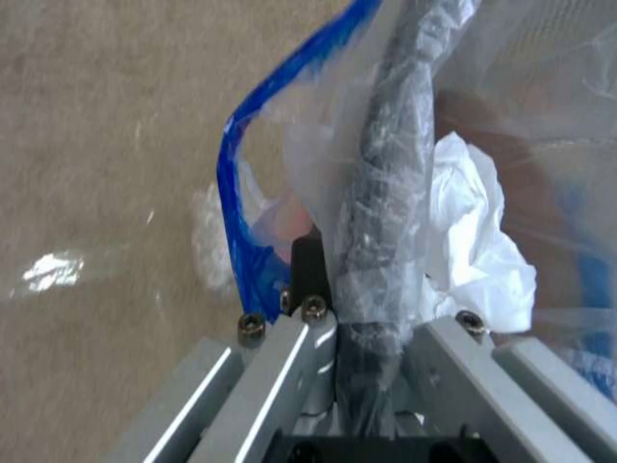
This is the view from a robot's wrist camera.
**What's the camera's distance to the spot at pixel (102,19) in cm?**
43.6

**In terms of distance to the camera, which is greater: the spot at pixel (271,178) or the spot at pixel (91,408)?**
spot at pixel (271,178)

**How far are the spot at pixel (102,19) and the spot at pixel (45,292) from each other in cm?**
28.7

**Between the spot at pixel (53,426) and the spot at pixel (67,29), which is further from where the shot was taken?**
spot at pixel (67,29)

